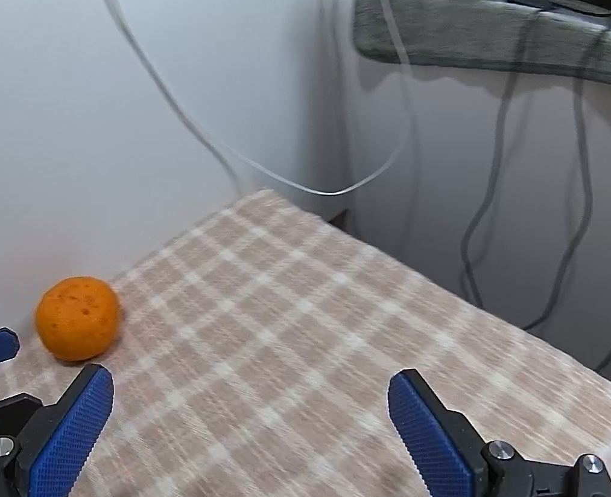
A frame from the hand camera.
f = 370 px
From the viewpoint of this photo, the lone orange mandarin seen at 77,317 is two hundred thirty-two millimetres away.
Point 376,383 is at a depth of two hundred eighteen millimetres.
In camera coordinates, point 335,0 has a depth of three hundred seventy-two millimetres.
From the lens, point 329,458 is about one hundred eighty-six millimetres away.
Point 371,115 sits four hundred fifty-one millimetres from the camera.
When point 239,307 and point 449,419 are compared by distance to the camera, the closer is point 449,419.
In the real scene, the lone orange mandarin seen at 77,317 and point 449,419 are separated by two hundred fifty-three millimetres, point to point.
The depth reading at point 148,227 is three hundred forty-one millimetres.
